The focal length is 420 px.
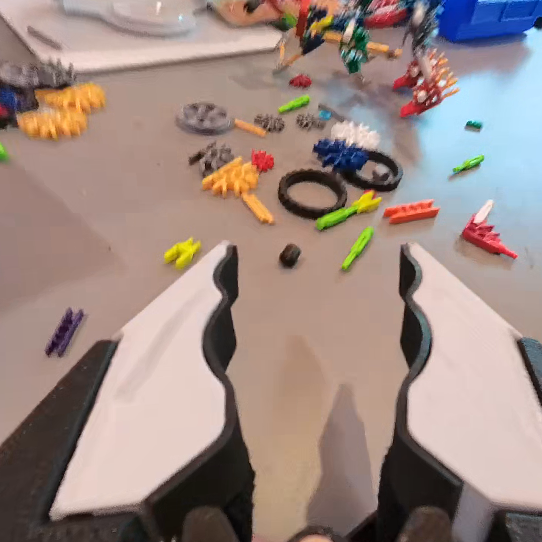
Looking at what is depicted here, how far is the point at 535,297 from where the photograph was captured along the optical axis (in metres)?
0.226

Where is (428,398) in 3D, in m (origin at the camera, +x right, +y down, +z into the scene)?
(0.030, 0.024, 0.073)

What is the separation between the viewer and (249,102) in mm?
352

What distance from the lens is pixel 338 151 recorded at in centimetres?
29.3

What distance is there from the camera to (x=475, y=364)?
0.079 m

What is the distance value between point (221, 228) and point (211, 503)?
186mm

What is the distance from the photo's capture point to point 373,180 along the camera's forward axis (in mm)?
293

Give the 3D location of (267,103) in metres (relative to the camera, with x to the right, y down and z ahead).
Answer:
(0.001, -0.134, 0.353)

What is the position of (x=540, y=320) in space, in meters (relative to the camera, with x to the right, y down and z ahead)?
(0.151, 0.028, 0.214)

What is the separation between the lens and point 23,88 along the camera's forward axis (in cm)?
30.8

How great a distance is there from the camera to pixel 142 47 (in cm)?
39.1

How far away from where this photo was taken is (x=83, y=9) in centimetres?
41.6

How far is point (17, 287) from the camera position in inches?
8.14
